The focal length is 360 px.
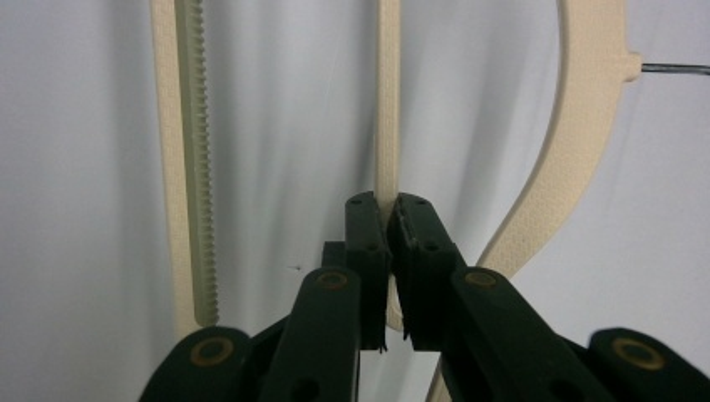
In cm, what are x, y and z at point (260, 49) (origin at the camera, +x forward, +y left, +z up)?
(13.1, 3.4, 5.5)

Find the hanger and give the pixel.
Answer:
[576, 126]

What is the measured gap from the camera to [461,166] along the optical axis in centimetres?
16.5

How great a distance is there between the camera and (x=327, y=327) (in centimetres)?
5.9

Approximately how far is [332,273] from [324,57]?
95 millimetres

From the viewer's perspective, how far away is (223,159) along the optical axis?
0.13m

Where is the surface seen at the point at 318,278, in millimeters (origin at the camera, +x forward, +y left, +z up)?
(71, 7, -15)

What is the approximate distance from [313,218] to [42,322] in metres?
0.10

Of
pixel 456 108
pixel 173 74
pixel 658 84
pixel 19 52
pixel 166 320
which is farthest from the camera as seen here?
pixel 658 84

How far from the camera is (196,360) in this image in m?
0.05

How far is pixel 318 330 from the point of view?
58 mm

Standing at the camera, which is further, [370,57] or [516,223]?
[370,57]

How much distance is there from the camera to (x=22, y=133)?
11.4 centimetres

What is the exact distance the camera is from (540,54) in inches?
6.62

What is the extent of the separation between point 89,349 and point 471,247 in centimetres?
16.2

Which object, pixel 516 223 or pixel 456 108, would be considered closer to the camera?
pixel 516 223

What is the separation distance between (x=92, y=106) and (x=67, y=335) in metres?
0.08

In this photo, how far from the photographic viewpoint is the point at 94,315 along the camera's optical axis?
0.426 ft
